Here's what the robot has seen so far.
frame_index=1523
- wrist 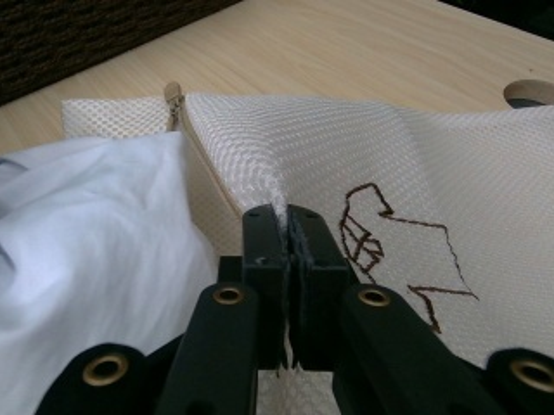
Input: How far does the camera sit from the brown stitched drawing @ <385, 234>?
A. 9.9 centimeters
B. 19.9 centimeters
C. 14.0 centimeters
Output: B
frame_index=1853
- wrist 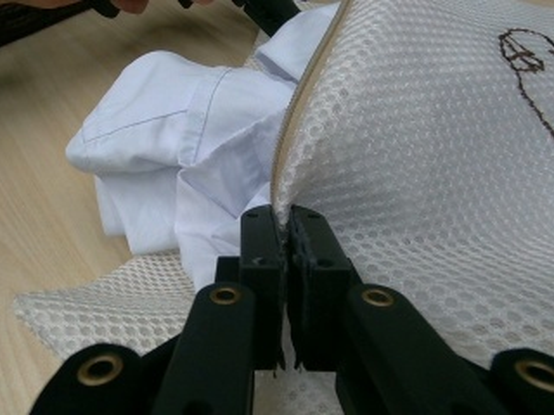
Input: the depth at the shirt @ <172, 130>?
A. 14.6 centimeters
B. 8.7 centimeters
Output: A
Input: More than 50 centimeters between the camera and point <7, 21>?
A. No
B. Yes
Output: A
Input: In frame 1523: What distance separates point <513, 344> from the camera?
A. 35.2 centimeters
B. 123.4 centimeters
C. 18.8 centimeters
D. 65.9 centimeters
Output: C
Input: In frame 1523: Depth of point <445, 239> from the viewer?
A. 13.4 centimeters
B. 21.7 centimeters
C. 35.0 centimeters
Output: B
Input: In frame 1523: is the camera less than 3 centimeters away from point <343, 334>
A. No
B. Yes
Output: A
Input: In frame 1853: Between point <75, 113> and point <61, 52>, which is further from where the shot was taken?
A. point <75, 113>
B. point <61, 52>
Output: B
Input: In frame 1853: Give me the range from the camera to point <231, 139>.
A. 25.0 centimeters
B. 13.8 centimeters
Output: B
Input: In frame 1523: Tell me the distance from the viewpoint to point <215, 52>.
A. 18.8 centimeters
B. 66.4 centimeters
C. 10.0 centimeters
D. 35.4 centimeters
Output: D
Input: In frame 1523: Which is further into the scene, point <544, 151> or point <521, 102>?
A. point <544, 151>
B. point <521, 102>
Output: B
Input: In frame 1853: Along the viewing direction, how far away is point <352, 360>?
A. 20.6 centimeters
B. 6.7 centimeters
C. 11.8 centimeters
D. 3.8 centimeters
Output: B
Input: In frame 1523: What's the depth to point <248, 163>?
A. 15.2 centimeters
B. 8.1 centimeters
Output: A
